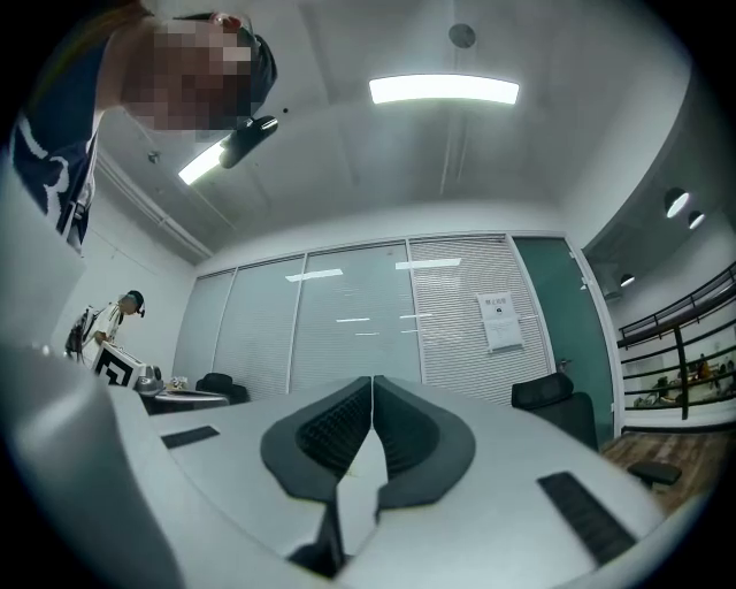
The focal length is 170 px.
(1) Estimate the camera's range to pixel (475, 349). Report lengths in cm. Roughly is fine. Don't use digits.
Solution: One hundred eighteen centimetres
(2) Pixel (253, 301) — depth? Report lengths in cm. Roughly is fine. Don't use digits.
Solution: One hundred seventy-three centimetres
(3) Where along the depth axis is pixel (377, 219), counting from the camera? Report lengths in cm. Roughly is fine. Don't use digits.
Solution: One hundred eighty-nine centimetres
(4) Tell me if pixel (470, 231) is beyond 300 centimetres from the camera. Write 1 for yes and 0 for no.
Solution: 0
